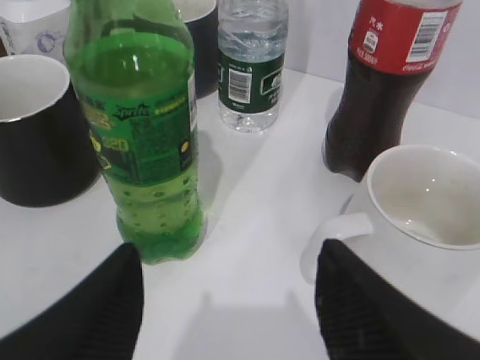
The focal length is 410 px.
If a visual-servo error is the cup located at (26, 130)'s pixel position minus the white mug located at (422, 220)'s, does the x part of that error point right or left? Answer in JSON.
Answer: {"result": "left"}
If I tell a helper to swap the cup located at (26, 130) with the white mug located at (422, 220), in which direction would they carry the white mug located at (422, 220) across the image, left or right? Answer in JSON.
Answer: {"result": "left"}
